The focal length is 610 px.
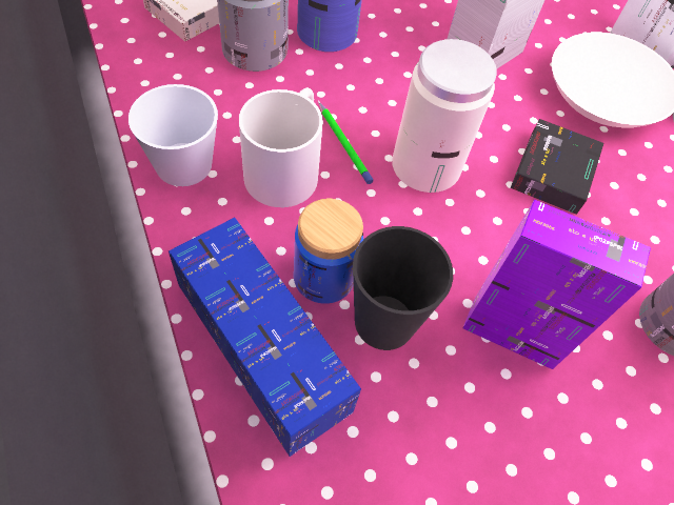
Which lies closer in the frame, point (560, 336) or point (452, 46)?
point (560, 336)

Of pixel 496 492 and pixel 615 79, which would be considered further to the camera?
pixel 615 79

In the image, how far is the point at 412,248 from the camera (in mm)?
541

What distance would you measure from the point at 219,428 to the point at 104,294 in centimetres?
41.1

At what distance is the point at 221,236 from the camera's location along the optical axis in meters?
0.551

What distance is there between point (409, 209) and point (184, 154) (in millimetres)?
243

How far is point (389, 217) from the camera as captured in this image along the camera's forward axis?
0.659 meters

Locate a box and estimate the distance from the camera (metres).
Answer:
[558, 166], 0.678 metres

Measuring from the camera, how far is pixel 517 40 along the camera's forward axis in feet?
2.538

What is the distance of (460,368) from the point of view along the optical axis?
575 millimetres

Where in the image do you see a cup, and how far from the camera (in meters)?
[398, 284], 0.585 meters

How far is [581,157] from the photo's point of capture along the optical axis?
2.258 feet

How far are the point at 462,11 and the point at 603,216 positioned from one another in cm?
29.4

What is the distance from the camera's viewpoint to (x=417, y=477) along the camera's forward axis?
0.522 metres

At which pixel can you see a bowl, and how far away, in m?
(614, 80), 0.793 m

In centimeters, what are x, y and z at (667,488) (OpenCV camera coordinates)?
(28.8, 20.6, 53.3)

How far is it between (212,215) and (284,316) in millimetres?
180

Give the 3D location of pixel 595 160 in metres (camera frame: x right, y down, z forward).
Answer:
(0.291, -0.104, 0.687)

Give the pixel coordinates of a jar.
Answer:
(326,249)

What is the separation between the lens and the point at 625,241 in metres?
0.457

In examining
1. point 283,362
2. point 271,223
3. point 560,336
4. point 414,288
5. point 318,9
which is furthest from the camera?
point 318,9
